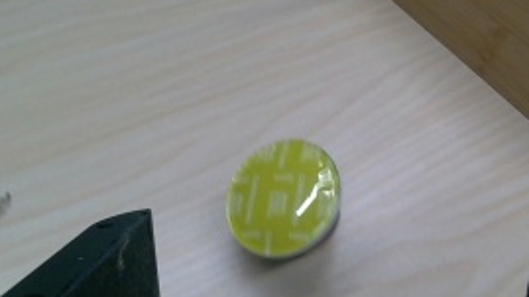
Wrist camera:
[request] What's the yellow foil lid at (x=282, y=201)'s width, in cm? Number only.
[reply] 4.9
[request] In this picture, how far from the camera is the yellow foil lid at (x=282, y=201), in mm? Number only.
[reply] 177
